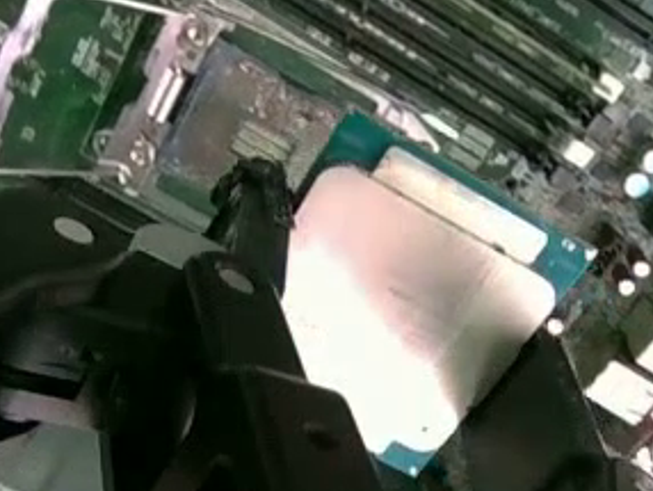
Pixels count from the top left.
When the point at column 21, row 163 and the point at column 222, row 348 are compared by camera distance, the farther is the point at column 21, row 163.
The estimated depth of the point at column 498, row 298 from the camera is 14.9 cm.
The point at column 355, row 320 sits 15.1 cm from the camera.
